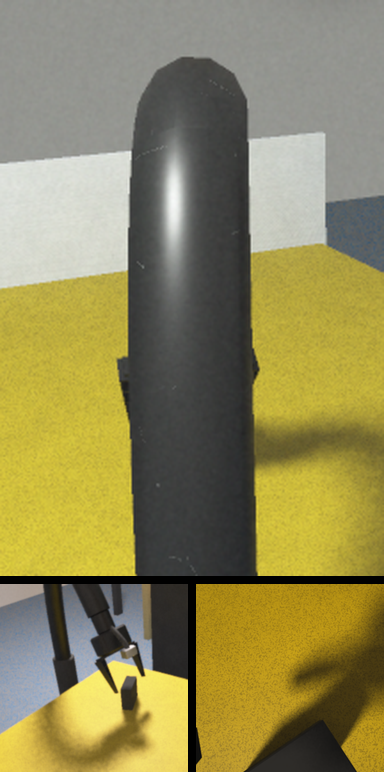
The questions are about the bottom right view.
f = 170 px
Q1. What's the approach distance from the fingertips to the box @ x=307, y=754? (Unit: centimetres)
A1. 0.5

